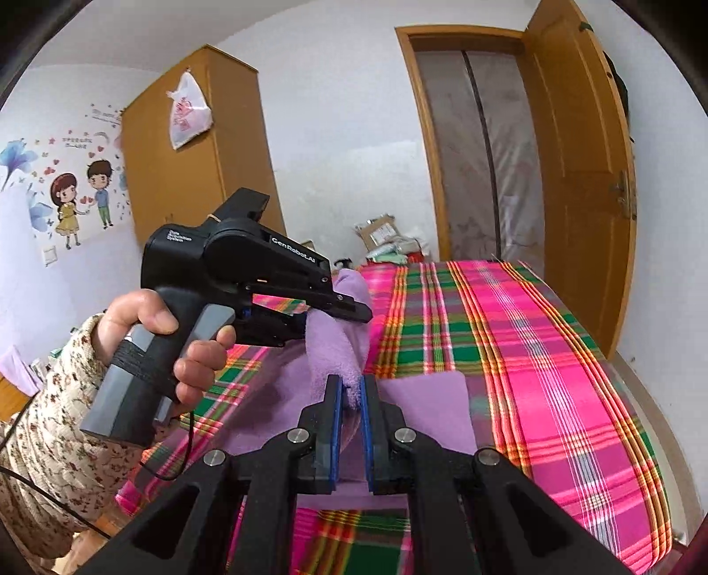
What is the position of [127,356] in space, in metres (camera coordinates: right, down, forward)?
(-0.119, 0.024, 0.107)

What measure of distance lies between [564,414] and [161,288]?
368mm

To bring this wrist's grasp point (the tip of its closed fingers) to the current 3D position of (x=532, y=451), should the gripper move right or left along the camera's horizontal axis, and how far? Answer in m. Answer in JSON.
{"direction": "right", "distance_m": 0.163}

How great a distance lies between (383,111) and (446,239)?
86.5cm

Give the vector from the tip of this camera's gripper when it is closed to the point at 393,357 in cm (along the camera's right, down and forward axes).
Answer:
(5.7, 2.8, 24.2)

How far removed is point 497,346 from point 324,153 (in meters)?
1.542

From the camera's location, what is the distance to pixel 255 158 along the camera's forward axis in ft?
4.372

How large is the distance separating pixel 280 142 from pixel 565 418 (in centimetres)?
185.7

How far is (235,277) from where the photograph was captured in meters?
0.158

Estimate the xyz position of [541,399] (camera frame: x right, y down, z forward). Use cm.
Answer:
(20.7, 9.7, 23.2)

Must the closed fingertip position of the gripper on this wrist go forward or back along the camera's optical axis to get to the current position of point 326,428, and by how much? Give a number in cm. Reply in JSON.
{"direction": "back", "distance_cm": 4.4}

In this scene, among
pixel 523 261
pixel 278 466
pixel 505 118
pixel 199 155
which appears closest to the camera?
pixel 278 466

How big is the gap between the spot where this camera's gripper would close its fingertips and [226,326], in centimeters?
9.0

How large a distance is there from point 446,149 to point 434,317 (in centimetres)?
157.4

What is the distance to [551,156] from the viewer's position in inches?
44.66

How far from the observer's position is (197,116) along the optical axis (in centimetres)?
85.0

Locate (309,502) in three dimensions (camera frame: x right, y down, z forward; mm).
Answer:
(-35, 159, 183)

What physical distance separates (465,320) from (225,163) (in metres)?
1.271

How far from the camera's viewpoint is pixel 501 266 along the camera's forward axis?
62.8cm

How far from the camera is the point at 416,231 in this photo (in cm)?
153.5

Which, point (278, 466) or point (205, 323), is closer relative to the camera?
point (278, 466)

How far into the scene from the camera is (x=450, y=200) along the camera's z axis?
1632mm

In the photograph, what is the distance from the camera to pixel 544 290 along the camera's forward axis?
1.507 ft

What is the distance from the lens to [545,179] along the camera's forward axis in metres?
1.315

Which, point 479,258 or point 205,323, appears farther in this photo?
point 479,258

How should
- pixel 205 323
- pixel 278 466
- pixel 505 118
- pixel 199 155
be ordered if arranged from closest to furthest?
pixel 278 466, pixel 205 323, pixel 199 155, pixel 505 118

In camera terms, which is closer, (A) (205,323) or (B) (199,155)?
(A) (205,323)
